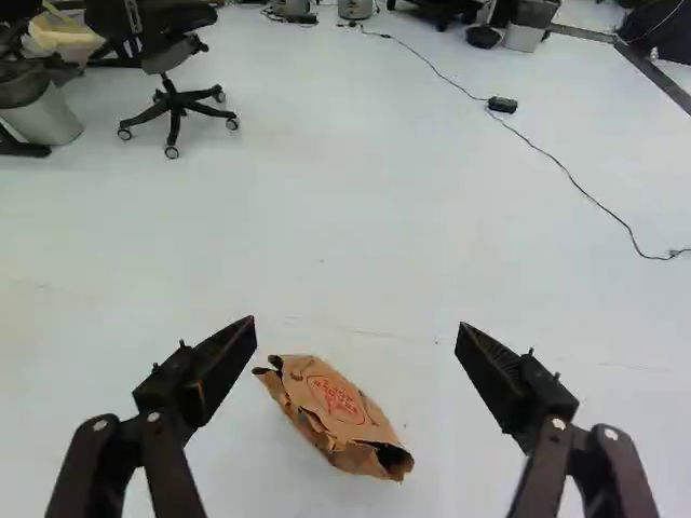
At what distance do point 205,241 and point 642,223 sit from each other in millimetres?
2115

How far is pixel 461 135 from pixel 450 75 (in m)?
0.86

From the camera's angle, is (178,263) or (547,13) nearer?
(178,263)

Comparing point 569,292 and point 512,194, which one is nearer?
point 569,292

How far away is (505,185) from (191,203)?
5.251ft

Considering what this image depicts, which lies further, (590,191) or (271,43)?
(271,43)

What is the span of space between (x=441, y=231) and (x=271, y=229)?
77.1 cm

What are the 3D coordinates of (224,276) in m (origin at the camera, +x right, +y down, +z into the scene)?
(-0.520, 0.023, 1.026)

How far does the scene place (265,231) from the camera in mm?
1152

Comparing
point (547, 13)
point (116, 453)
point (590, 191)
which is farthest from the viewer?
point (547, 13)

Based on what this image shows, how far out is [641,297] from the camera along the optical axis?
103.6 centimetres

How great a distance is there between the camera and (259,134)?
1.53 m

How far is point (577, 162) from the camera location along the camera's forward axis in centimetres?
151.0

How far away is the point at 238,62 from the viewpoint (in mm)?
2048

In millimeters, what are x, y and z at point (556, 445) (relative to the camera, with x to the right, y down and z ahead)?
(78, 67, 97)

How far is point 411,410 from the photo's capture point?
805 mm

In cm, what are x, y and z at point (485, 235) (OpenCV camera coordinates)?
(60.0, -16.2, 118.2)

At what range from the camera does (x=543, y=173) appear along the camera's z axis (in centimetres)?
143.8

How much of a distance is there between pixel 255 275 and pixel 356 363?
0.53 meters

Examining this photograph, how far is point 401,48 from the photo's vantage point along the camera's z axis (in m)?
2.30

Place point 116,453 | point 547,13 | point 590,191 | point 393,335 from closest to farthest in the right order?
point 116,453 < point 393,335 < point 590,191 < point 547,13

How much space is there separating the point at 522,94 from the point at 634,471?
102.60 inches

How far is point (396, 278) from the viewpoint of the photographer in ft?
3.44
